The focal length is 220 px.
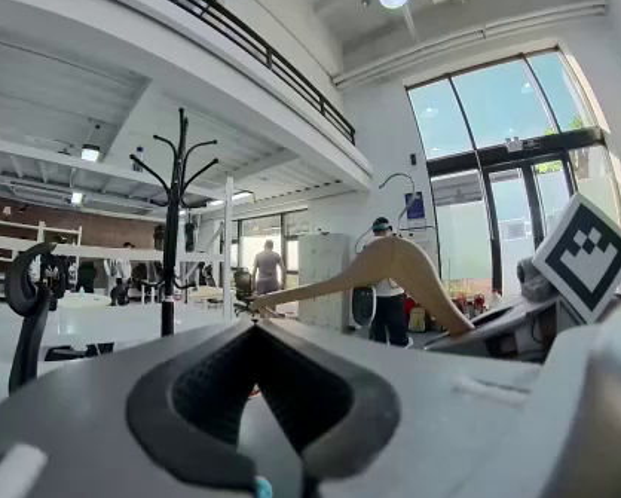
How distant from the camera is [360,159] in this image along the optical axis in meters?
3.504

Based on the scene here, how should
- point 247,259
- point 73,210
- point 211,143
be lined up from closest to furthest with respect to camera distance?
point 211,143, point 73,210, point 247,259

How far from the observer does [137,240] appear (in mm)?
4306

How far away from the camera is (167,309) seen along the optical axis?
720mm

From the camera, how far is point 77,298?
2.079m

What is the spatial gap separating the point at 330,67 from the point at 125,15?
403.4cm

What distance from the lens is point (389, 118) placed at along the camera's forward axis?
3.897 m

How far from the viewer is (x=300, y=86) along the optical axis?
263.7cm

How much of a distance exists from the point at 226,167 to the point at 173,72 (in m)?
2.307

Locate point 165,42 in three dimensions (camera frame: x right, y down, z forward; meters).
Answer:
(-0.833, -1.275, 0.821)

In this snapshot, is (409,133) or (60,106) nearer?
(60,106)

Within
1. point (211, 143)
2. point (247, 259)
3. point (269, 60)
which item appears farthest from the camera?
point (247, 259)

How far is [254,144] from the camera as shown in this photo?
8.586ft

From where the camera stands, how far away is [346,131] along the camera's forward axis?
394.3cm

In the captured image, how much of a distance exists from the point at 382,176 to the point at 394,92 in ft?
5.666

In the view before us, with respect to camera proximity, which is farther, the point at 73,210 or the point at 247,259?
the point at 247,259

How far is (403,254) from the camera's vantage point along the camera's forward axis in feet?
0.786

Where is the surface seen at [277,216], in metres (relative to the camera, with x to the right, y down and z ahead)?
(-0.826, -0.817, 5.592)

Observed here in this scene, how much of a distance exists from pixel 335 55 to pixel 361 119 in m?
1.473

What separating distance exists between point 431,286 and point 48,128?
3.449 metres

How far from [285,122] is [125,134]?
1661 mm

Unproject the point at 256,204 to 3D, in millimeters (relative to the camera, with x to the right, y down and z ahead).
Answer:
(-1308, -1084, 5310)

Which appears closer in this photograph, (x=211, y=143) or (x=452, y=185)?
(x=211, y=143)
